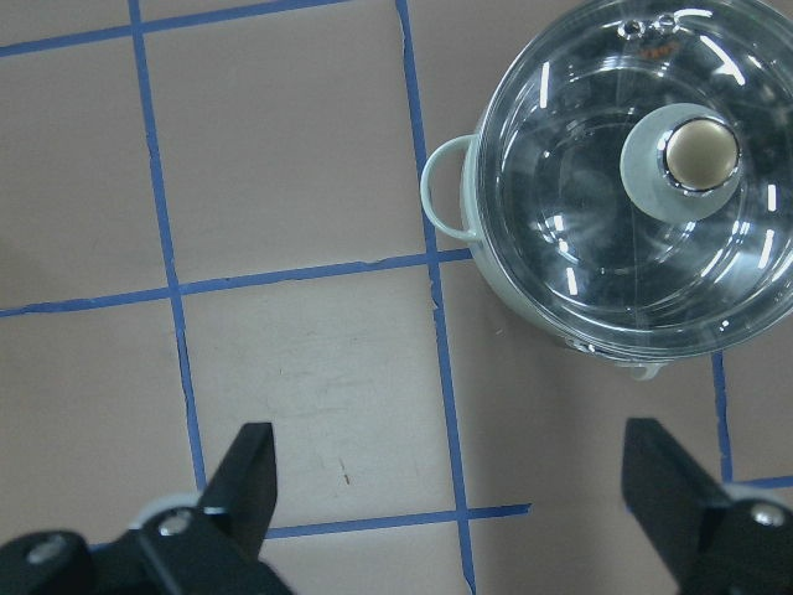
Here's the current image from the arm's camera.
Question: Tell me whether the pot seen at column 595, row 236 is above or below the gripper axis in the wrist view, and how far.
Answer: 2.2 cm up

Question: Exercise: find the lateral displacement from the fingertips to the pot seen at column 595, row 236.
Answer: 13.3 cm to the right

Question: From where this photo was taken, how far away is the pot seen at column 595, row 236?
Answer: 46.6 cm

